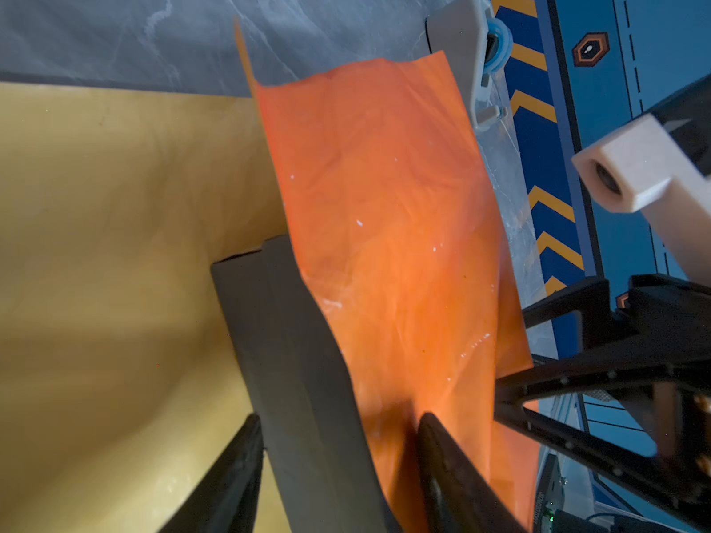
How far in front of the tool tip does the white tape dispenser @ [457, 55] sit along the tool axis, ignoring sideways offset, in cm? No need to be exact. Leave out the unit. 28
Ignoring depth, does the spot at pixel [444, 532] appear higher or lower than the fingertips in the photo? lower
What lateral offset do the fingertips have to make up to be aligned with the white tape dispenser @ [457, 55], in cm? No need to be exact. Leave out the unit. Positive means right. +11
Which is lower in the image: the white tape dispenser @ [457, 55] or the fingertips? the fingertips
